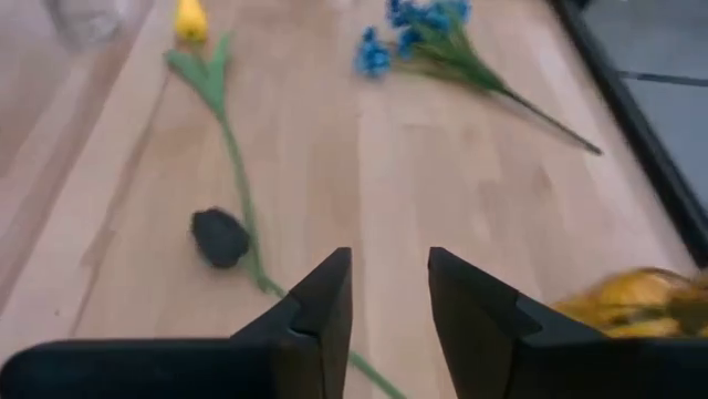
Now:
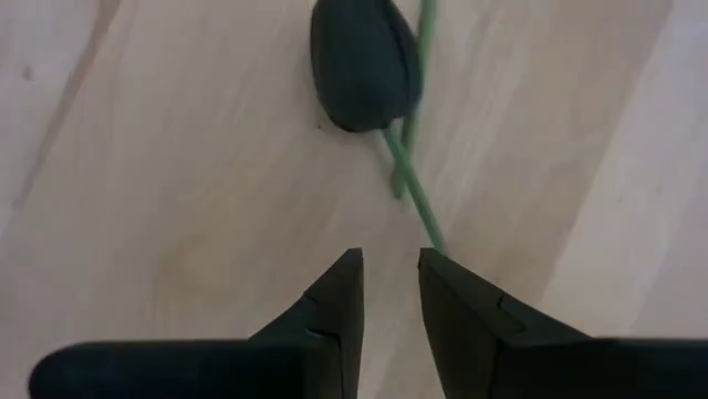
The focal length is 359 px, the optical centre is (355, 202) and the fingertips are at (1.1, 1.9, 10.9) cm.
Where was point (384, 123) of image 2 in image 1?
[237, 259]
